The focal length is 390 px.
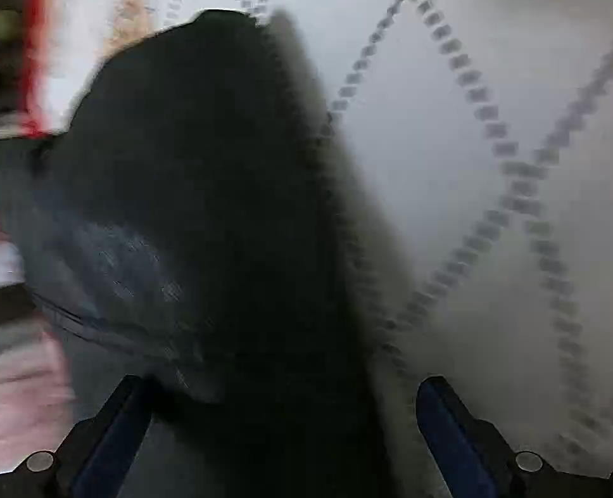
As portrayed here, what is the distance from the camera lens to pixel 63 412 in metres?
1.52

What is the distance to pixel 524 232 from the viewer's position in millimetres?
74

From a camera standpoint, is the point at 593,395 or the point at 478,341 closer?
the point at 593,395

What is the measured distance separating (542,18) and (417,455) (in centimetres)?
12.3

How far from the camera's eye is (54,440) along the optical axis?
4.736ft

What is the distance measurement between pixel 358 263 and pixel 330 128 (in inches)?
1.56

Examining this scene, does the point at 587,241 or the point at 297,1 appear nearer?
the point at 587,241

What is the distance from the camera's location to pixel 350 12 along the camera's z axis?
0.10m

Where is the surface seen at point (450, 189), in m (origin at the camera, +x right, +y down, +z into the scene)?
(0.033, -0.014, 0.085)

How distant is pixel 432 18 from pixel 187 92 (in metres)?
0.07

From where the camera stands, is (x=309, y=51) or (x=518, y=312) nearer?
(x=518, y=312)

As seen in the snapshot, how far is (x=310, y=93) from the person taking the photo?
112 mm

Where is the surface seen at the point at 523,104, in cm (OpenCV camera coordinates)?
(4.6, -3.1, 6.9)

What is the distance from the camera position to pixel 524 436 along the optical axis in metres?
0.08

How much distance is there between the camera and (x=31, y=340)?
1.63 metres

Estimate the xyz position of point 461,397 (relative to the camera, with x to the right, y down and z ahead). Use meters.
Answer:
(0.042, 0.038, 0.092)

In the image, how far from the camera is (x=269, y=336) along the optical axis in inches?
3.67

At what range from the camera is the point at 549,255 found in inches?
2.77

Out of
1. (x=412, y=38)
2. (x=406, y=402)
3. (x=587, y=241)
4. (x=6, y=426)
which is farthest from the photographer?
(x=6, y=426)

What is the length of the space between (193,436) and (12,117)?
1652 mm

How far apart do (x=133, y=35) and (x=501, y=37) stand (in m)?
0.22

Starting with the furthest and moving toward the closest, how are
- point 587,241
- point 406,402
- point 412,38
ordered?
point 406,402
point 412,38
point 587,241
